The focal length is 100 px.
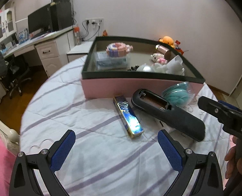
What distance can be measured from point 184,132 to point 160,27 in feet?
4.500

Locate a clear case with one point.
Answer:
[177, 94]

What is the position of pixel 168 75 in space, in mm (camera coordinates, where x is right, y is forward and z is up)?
(87, 164, 41)

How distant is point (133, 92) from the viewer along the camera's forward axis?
18.4 centimetres

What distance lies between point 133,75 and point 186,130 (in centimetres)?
12.2

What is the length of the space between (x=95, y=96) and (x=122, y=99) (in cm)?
5.2

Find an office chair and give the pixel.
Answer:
(16, 73)

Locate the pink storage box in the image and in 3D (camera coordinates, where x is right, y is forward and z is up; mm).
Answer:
[134,89], at (24, 179, 16)

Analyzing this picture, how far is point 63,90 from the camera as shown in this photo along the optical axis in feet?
0.625

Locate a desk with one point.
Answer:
(37, 41)

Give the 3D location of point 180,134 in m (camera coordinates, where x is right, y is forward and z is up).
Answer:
(0.109, 0.149, -0.065)

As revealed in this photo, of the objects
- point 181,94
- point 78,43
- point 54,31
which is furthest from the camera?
point 78,43

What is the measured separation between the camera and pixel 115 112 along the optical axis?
0.555 ft

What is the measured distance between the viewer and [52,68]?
0.918m

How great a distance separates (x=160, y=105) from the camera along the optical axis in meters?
0.151

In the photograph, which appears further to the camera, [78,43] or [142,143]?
[78,43]

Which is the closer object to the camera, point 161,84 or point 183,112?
point 183,112

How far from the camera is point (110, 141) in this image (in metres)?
0.135

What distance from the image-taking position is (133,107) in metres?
0.180

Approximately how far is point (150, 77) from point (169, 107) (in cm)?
5.9

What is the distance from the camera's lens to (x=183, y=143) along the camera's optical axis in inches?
5.35
